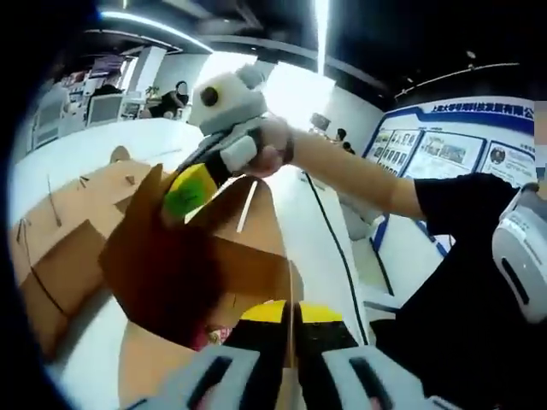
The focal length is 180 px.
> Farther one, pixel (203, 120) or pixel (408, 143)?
Pixel (408, 143).
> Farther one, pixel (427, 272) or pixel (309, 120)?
Pixel (309, 120).
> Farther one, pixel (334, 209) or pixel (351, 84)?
Pixel (351, 84).
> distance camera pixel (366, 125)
3.58 m.
